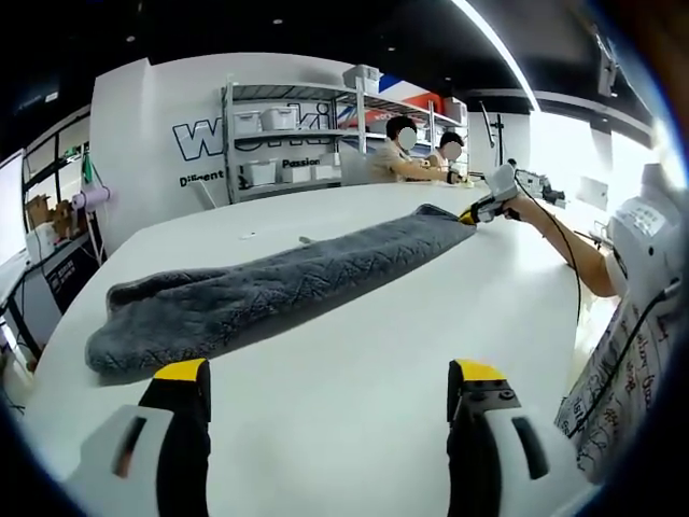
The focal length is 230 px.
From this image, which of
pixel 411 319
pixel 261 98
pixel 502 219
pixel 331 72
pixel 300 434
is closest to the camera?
pixel 300 434

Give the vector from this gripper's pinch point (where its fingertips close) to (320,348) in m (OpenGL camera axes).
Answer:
(-0.014, -0.028, -0.067)

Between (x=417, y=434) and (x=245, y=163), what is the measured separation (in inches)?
104.28

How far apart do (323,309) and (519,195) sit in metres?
0.48

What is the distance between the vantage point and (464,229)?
44.9 cm

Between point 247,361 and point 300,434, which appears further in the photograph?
point 247,361

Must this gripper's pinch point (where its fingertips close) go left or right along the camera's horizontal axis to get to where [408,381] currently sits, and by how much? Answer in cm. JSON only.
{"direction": "right", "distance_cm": 5.6}

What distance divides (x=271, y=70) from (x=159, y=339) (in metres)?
3.26

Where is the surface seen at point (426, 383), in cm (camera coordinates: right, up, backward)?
(6.8, -9.6, -14.7)

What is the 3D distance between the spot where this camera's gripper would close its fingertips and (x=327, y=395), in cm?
5.4

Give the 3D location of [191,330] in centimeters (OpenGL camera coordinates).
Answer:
(-15.0, -7.1, -18.8)

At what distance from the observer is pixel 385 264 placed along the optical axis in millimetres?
290

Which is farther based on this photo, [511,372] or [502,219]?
[502,219]

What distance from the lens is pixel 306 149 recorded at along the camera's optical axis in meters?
2.81

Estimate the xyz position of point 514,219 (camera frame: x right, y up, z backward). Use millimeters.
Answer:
(410, 95, -410)

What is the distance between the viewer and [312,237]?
1.519 ft

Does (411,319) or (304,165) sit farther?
(304,165)

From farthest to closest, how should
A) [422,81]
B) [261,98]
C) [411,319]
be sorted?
[422,81] > [261,98] > [411,319]

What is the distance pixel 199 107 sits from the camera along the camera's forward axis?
1.80 m

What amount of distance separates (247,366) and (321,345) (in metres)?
0.07

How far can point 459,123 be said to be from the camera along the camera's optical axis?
3687 mm

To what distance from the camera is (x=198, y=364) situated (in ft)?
0.29

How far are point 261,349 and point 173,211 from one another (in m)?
2.67

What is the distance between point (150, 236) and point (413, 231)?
2.771ft

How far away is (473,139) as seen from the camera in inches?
184.23

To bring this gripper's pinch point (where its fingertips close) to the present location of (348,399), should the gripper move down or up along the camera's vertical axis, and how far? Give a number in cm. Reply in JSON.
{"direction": "down", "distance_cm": 5.0}

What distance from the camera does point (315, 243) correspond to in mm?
398
